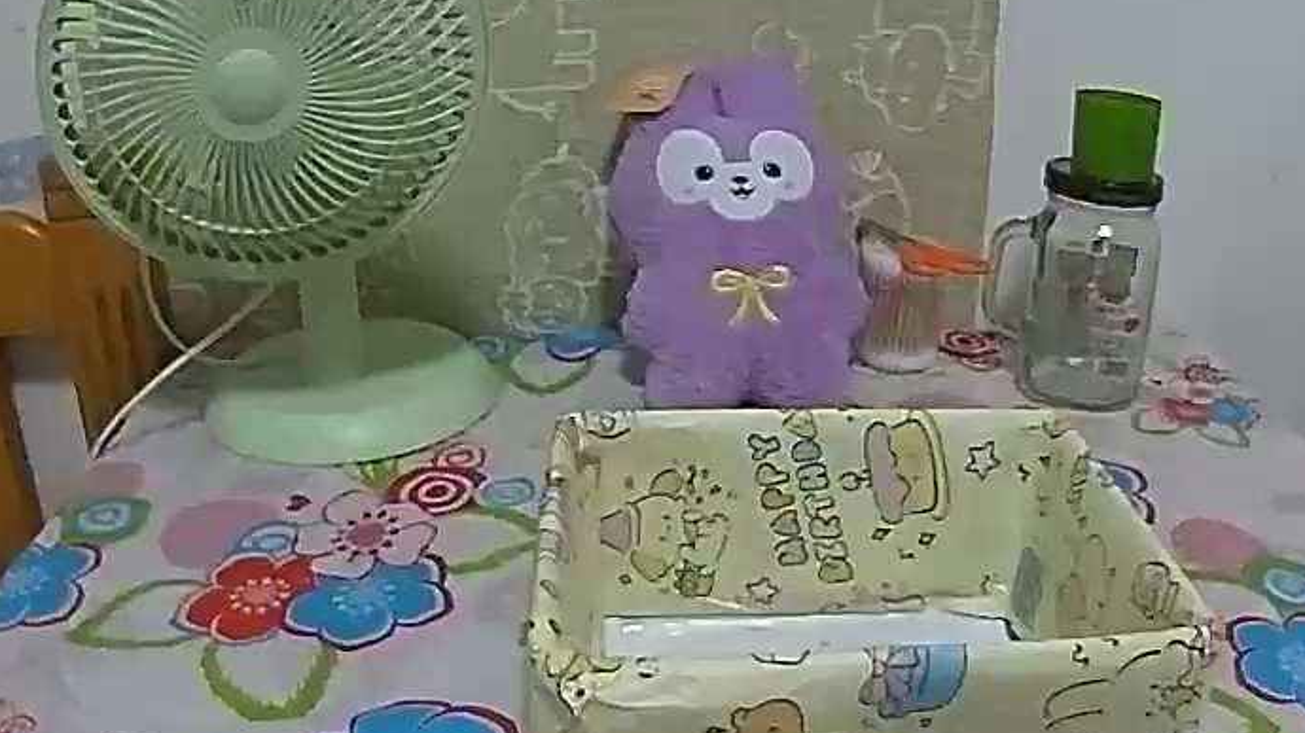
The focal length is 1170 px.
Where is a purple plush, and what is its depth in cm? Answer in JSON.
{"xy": [730, 211], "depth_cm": 64.8}
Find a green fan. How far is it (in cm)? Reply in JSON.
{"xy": [266, 14], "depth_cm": 47.0}
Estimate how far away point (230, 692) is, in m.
0.426
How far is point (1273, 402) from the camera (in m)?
0.846
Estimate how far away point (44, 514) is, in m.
0.800
